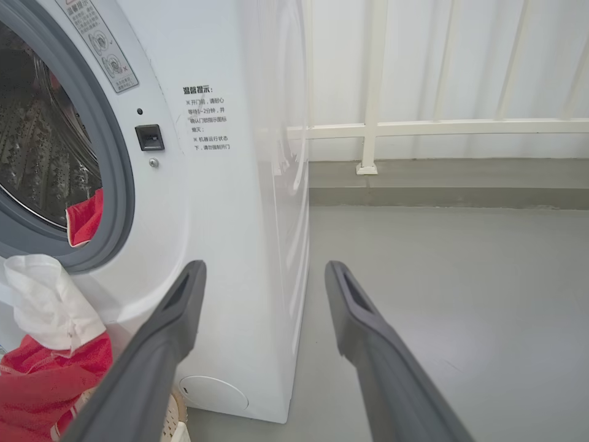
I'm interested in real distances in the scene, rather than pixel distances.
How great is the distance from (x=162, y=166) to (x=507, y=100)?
1.204 metres

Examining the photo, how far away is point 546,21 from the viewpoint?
1.001m

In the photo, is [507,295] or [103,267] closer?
[103,267]

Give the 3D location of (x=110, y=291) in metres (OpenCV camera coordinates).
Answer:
(-0.247, 0.094, 0.368)

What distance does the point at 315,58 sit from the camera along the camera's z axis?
1094 millimetres

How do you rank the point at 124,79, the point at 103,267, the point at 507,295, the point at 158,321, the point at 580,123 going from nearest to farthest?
the point at 158,321
the point at 124,79
the point at 103,267
the point at 507,295
the point at 580,123

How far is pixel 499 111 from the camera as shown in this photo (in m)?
1.106

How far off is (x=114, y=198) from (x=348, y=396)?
19.55 inches

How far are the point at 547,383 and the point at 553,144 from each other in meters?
1.027

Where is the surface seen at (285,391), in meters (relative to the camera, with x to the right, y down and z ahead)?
(-0.013, 0.251, 0.424)

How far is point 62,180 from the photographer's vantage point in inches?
23.61

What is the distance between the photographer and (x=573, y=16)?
3.225 feet

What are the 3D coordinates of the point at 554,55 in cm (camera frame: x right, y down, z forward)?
(80.9, -51.6, 103.7)

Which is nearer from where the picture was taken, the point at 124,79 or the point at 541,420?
the point at 124,79

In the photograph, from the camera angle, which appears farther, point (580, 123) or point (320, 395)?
point (580, 123)

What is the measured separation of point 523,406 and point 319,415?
337mm

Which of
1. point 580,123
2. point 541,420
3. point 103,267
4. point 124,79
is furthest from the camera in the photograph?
point 580,123

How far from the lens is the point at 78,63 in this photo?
231mm

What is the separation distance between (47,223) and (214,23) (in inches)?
17.03

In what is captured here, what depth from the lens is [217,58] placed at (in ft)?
0.670

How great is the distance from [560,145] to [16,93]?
1.684 metres

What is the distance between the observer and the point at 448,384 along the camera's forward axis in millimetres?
542

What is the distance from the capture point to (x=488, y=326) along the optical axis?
25.88 inches
